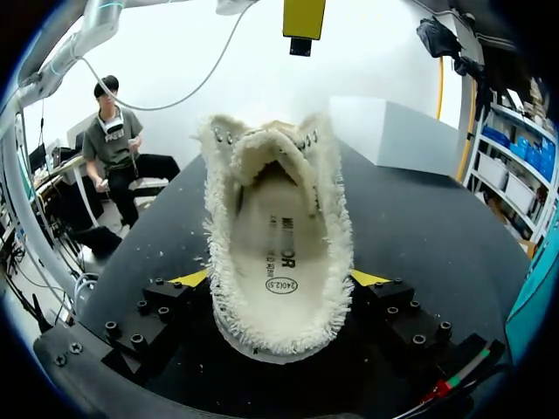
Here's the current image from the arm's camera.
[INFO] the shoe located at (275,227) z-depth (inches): 5.3
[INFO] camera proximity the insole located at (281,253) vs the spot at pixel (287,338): spot at pixel (287,338)
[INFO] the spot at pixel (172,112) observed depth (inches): 47.2
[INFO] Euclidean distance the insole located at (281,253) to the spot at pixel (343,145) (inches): 17.6
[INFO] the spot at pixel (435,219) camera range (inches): 7.4
